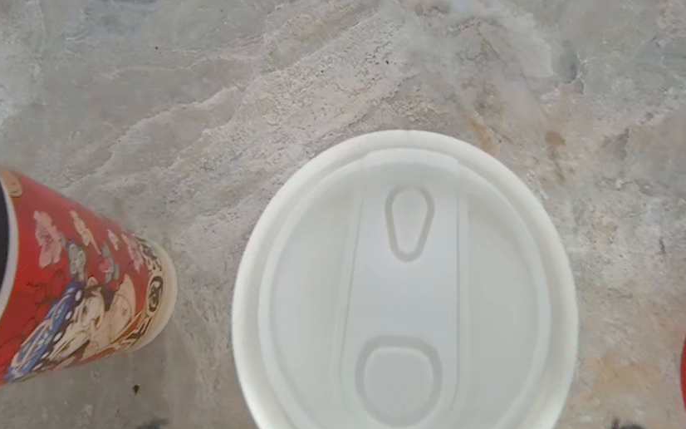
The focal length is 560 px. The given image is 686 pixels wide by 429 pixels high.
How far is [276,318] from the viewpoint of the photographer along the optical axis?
0.143m

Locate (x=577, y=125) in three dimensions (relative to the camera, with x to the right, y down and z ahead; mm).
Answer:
(140, -50, 317)

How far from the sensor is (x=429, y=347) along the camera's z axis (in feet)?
0.441

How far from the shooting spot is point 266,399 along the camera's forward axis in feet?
0.478

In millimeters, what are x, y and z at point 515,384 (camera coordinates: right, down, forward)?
(40, 36, 131)

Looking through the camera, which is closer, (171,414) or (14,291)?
(14,291)

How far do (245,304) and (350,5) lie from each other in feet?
0.816

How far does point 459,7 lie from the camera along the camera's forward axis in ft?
1.112

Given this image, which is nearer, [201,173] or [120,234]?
[120,234]

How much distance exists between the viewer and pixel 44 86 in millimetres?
368

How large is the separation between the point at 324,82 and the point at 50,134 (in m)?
0.171

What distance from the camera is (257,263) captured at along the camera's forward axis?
15.1cm

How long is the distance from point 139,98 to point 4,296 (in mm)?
199

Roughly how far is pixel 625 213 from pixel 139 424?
287mm

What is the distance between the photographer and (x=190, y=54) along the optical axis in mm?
359

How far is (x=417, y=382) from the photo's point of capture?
0.441ft

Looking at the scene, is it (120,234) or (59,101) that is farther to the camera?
(59,101)
